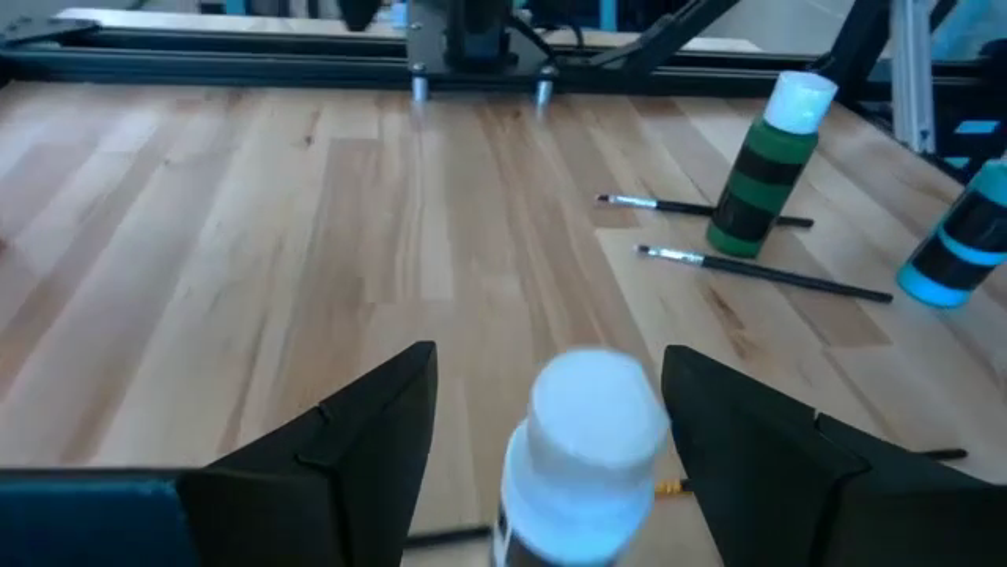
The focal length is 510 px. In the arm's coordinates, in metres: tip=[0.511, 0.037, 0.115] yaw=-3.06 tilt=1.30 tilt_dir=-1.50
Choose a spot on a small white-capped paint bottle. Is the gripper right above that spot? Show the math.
Small white-capped paint bottle: at (589, 438)
Going straight down, the gripper lands at: (553, 376)
Error right in the picture ≈ 0.005 m
Error up in the picture ≈ -0.018 m
Picture right, in the arm's axes = (cos(yaw), sin(yaw)) = (cos(-3.06), sin(-3.06)) = (-0.997, -0.082)
Picture up, in the arm's axes = (-sin(yaw), cos(yaw)) = (0.082, -0.997)
Move = error right * picture right + error up * picture up = 0.005 * (-0.997, -0.082) + (-0.018) * (0.082, -0.997) = (-0.006, 0.018) m
New position = tip + move = (0.511, 0.037) + (-0.006, 0.018) = (0.505, 0.055) m
Distance to move = sqrt((-0.006)^2 + 0.018^2) = 0.019 m
Lined up (within 0.02 m)? 0.019 < 0.02, so yes
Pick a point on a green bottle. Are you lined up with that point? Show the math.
Green bottle: at (781, 140)
Going straight down, the gripper lands at: (553, 376)
Error right in the picture ≈ 0.126 m
Error up in the picture ≈ 0.171 m
Picture right, in the arm's axes = (cos(yaw), sin(yaw)) = (cos(-3.06), sin(-3.06)) = (-0.997, -0.082)
Picture up, in the arm's axes = (-sin(yaw), cos(yaw)) = (0.082, -0.997)
Move = error right * picture right + error up * picture up = 0.126 * (-0.997, -0.082) + 0.171 * (0.082, -0.997) = (-0.112, -0.181) m
New position = tip + move = (0.511, 0.037) + (-0.112, -0.181) = (0.399, -0.144) m
Distance to move = sqrt((-0.112)^2 + (-0.181)^2) = 0.213 m
Lined up (within 0.02 m)? 0.213 >= 0.02, so no
